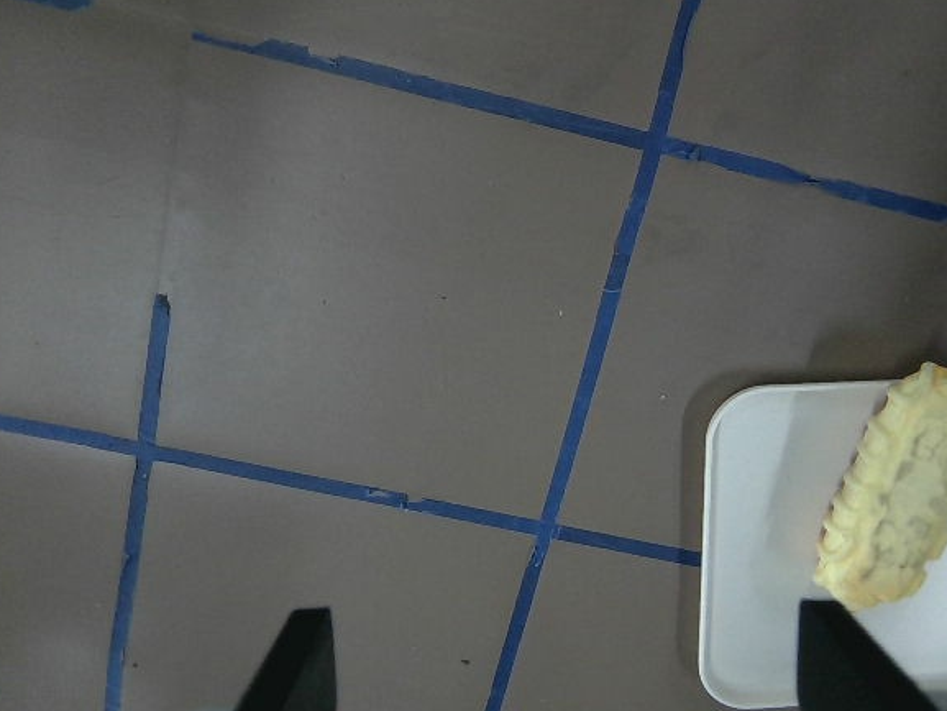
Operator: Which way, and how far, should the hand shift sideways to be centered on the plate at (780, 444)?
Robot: 15.3 centimetres to the right, roughly.
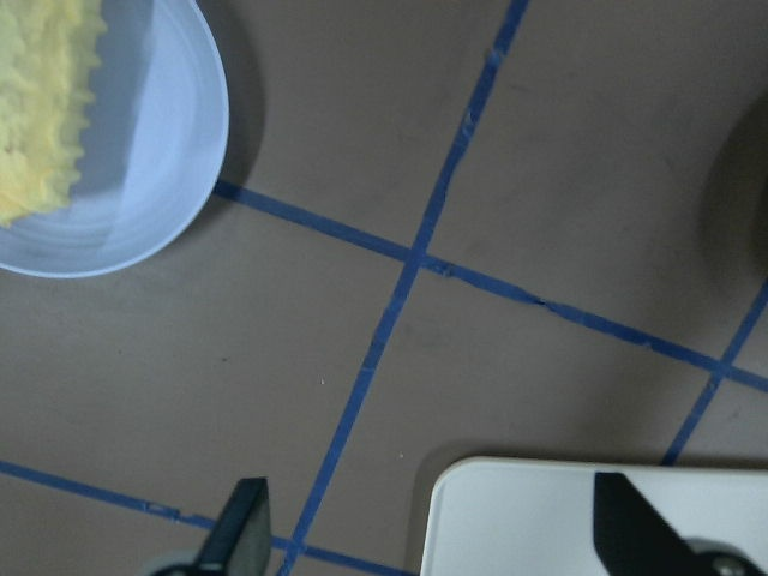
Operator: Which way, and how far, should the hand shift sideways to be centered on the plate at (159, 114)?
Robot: 14.4 centimetres to the left, roughly.
